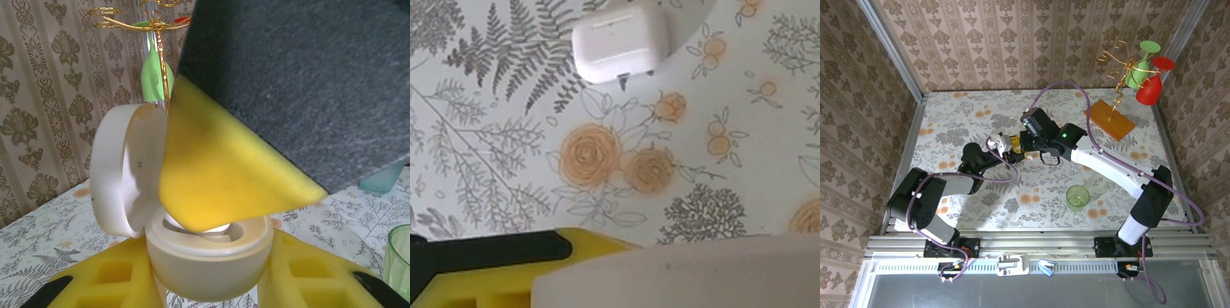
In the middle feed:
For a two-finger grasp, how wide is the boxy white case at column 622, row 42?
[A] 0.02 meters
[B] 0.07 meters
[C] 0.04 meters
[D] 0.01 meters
[C] 0.04 meters
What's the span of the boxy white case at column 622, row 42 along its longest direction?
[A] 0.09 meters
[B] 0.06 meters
[B] 0.06 meters
